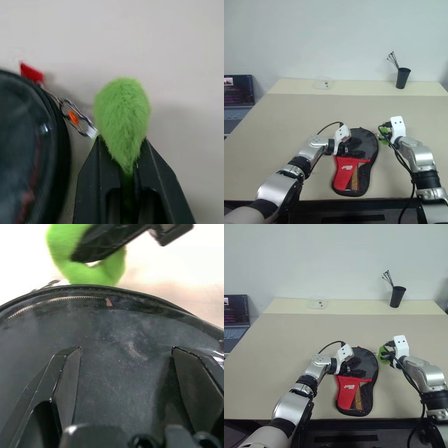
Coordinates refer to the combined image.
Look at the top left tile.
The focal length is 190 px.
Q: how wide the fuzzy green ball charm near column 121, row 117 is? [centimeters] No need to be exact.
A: ~2 cm.
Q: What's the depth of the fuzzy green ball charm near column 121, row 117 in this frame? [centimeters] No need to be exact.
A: ~7 cm.
